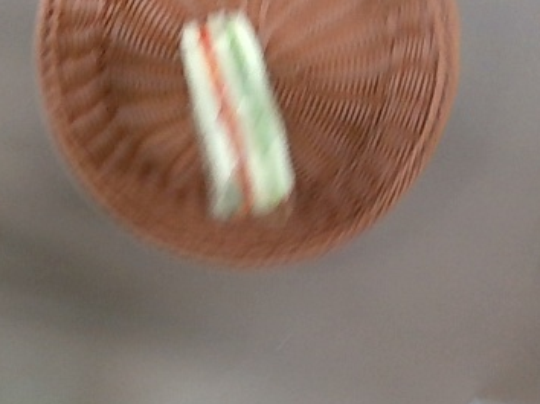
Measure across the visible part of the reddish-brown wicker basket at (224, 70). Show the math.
Real span ≈ 28.8 cm
Edges: (40, 70), (456, 70)
Span in pixels = 456 − 40 = 416 px
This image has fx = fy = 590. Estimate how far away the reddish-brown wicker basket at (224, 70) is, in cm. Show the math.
Distance = focal length × real span / span in pixels = 590 × 28.8 / 416 = 40.8 cm
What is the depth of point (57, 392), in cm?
62.8
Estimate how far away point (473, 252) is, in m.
0.524
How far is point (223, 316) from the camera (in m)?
0.571
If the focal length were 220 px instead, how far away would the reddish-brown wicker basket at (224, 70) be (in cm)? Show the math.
Distance = focal length × real span / span in pixels = 220 × 28.8 / 416 = 15.2 cm
